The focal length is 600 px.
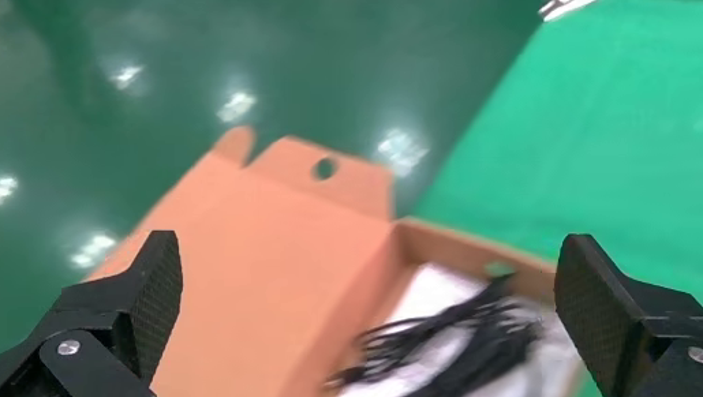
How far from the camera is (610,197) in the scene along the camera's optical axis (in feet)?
1.693

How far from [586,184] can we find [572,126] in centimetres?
7.7

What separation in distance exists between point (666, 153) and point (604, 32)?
19.3cm

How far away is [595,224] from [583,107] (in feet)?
0.480

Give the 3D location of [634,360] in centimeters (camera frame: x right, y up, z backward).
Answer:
(5.7, -3.3, -12.0)

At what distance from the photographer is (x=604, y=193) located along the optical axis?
0.521 metres

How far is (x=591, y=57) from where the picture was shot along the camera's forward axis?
0.637m

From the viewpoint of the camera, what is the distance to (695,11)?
64.2 centimetres

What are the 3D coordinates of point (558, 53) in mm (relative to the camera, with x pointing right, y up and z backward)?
(226, 158, -656)

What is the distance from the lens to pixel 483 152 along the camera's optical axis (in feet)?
1.936

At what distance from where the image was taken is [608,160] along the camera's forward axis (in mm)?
544

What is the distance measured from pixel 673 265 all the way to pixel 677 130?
0.149 meters

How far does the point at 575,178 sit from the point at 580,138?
0.051 meters

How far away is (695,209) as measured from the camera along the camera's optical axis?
0.486 metres

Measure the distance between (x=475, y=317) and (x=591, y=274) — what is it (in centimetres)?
33.7

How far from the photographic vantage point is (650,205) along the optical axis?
50.0 centimetres

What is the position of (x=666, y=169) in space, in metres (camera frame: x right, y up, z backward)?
(0.272, 0.025, -0.519)

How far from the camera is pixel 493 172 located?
1.872 feet
